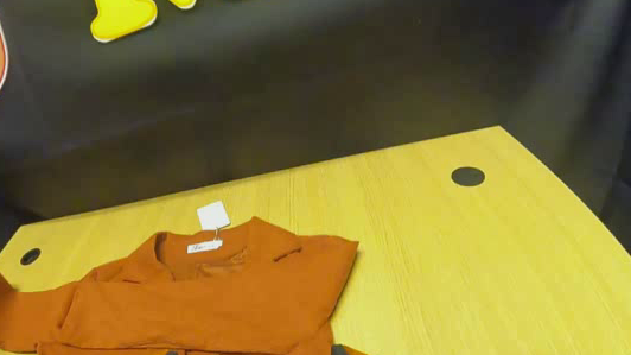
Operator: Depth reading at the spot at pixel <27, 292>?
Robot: ~0.501m
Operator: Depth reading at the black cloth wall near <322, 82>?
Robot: ~0.582m
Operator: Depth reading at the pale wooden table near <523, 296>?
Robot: ~0.376m
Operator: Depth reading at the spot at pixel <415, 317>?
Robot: ~0.388m
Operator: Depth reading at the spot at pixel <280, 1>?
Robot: ~0.490m
